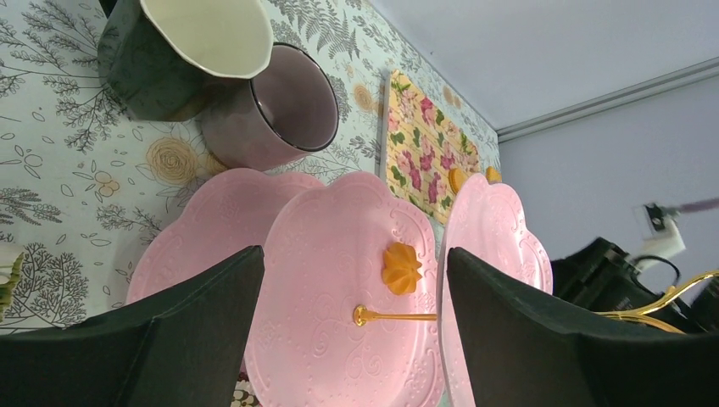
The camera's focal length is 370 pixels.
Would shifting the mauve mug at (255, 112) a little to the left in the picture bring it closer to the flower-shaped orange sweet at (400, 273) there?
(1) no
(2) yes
(1) no
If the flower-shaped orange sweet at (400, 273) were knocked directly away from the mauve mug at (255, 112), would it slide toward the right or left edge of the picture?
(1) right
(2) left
(1) right
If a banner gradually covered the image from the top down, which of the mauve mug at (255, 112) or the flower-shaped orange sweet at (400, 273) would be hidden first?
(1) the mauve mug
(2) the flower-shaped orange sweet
(1) the mauve mug
